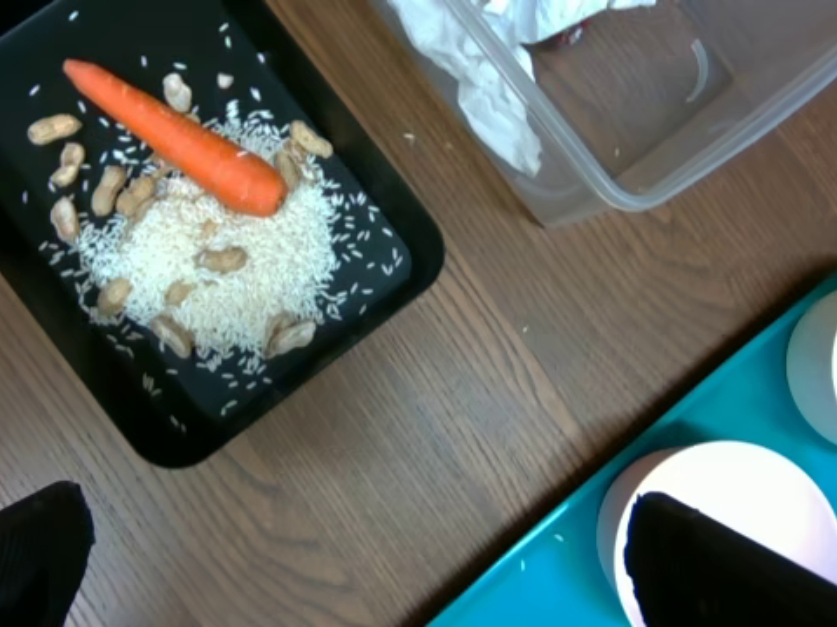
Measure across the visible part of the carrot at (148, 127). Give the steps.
Physical size: about 12.7 cm
Opposite edges: (74, 84), (279, 203)
Apparent size = sqrt((279 - 74)^2 + (203 - 84)^2) = 237 px
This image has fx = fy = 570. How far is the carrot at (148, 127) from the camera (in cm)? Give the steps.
Depth = focal length * physical size / apparent size = 570 * 12.7 / 237 = 30.5 cm
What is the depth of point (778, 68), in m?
0.308
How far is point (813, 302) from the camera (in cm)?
33.3
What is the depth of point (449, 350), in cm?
32.6
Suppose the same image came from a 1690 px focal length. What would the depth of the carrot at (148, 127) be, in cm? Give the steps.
Depth = focal length * physical size / apparent size = 1690 * 12.7 / 237 = 90.6 cm
